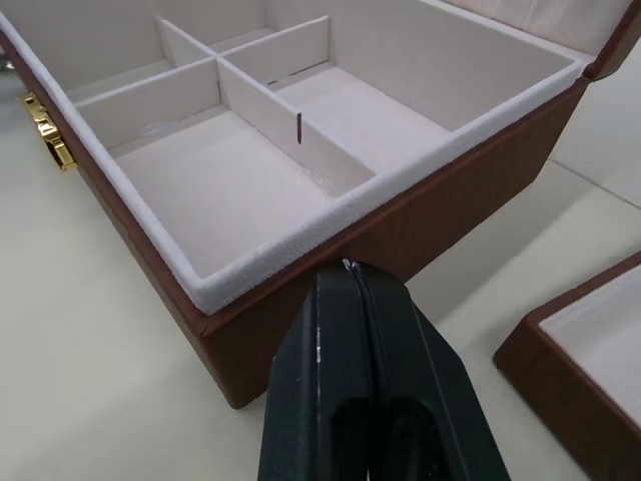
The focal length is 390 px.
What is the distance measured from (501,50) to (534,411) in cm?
15.5

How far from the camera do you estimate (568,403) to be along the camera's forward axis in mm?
108

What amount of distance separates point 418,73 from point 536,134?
0.088m

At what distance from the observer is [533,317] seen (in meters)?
0.113

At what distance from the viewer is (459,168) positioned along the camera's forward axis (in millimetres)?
125

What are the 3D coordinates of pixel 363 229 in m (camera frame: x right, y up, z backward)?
(0.012, 0.003, -0.104)

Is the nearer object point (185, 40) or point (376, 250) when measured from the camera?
point (376, 250)

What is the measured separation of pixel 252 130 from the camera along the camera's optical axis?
22.1 cm

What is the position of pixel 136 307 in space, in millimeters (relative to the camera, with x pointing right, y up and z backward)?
(-65, -23, -140)

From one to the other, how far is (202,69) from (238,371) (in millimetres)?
176

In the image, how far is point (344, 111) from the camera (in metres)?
0.235

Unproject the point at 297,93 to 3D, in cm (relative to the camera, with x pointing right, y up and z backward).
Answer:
(-1.3, 9.4, -24.5)

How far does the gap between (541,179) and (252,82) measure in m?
0.154

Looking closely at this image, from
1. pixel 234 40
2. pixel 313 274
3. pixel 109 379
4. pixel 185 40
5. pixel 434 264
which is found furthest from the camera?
pixel 234 40

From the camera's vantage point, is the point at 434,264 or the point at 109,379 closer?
the point at 109,379

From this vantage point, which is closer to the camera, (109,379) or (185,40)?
(109,379)

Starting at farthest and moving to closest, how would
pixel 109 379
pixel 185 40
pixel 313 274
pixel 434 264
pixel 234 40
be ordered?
pixel 234 40 > pixel 185 40 > pixel 434 264 > pixel 109 379 > pixel 313 274

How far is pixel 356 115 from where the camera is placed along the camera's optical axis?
233 mm

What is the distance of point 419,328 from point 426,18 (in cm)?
17.8

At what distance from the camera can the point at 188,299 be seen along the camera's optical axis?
0.090 meters

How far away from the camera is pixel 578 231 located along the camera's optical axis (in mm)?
167

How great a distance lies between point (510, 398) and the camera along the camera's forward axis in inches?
4.83
